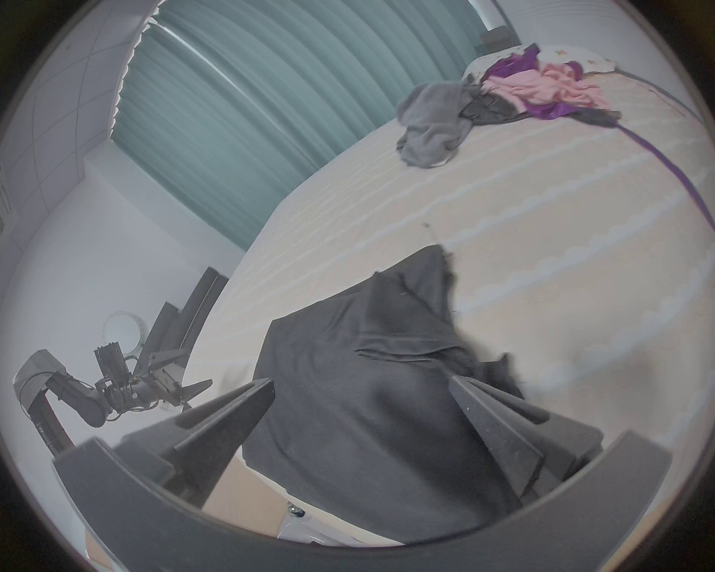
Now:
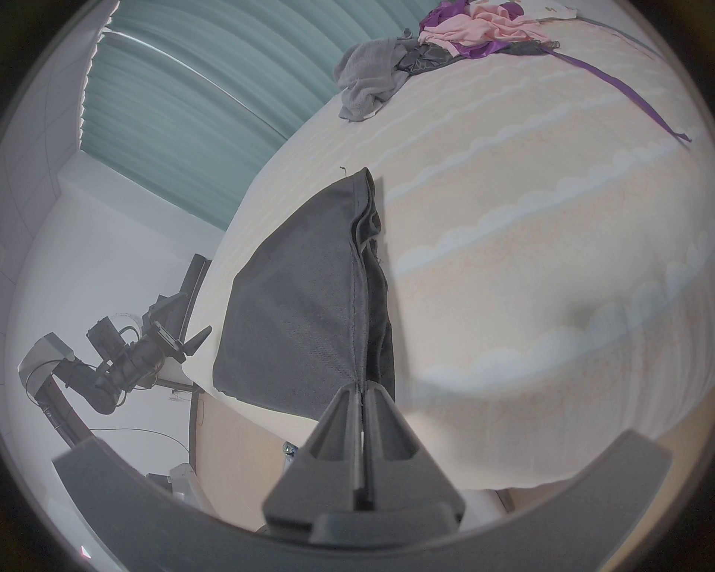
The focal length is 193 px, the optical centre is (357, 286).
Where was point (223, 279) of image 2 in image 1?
[246, 311]
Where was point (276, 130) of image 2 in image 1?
[305, 155]
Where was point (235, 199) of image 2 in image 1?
[256, 219]
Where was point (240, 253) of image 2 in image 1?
[270, 288]
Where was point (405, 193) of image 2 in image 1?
[528, 286]
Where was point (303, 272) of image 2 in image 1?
[410, 367]
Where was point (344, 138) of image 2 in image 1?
[410, 184]
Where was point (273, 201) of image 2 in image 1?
[315, 237]
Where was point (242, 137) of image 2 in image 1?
[272, 159]
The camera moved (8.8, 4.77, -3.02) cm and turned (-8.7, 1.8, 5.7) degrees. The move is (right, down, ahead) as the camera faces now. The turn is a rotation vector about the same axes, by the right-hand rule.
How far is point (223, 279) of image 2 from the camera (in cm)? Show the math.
Same point in image 1: (246, 311)
Lens distortion: too large to triangulate
Depth by eye ≈ 50.7 cm
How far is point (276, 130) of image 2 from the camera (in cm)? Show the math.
Same point in image 1: (305, 155)
Lens distortion: too large to triangulate
Depth by eye ≈ 123.6 cm
